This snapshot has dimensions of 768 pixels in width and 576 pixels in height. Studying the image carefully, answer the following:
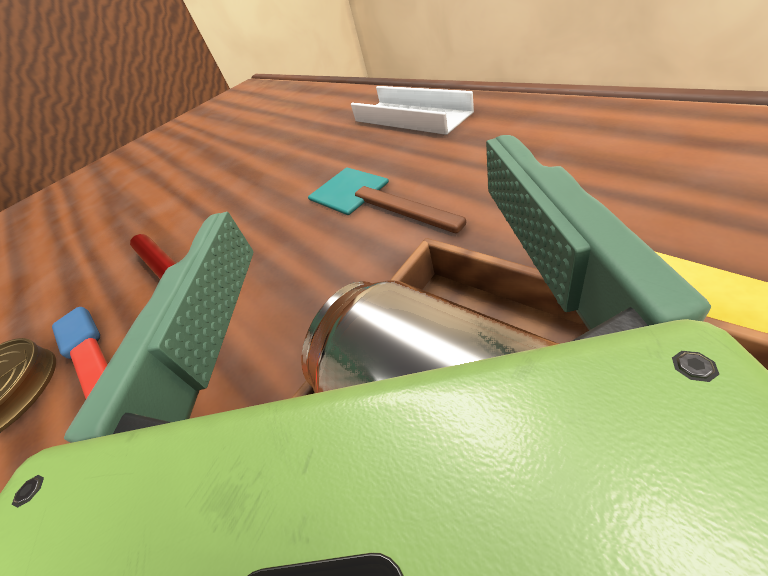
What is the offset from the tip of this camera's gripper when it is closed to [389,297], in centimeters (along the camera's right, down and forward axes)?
(1.2, 3.9, -1.3)

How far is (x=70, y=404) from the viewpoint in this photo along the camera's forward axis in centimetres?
23.0

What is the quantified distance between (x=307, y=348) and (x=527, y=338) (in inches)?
3.21

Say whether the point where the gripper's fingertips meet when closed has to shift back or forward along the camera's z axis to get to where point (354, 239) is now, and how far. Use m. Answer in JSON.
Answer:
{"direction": "forward", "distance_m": 0.131}

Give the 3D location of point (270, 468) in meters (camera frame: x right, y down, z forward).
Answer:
(-0.015, 0.024, 0.045)

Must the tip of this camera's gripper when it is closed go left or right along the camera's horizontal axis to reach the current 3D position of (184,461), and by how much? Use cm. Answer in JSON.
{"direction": "left", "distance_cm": 1.8}

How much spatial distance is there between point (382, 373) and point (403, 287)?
0.039 m

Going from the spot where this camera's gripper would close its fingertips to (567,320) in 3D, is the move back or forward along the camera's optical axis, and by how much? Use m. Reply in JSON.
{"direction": "forward", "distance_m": 0.032}

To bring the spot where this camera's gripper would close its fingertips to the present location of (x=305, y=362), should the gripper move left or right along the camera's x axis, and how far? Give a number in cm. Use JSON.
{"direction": "left", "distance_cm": 2.2}

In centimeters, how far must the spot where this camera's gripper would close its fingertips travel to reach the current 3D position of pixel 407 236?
12.0

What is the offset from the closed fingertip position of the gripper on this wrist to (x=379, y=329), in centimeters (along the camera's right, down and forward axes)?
(0.9, 5.0, -2.4)

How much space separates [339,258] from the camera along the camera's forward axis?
0.261 metres

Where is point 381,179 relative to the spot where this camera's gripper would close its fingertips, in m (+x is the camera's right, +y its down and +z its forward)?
(0.008, -0.063, 0.171)

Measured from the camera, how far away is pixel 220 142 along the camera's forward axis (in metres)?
0.503

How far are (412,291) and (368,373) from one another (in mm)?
38

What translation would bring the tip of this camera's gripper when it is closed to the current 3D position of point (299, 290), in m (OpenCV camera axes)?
(-0.051, 0.038, 0.107)

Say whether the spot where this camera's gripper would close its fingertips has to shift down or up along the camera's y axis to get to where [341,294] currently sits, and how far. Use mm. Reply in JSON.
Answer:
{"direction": "down", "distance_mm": 38}

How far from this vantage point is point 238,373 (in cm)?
21.2

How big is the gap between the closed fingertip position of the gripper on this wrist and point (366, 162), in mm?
230

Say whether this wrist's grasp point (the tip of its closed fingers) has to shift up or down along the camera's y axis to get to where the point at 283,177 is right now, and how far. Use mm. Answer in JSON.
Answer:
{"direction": "up", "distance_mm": 86}
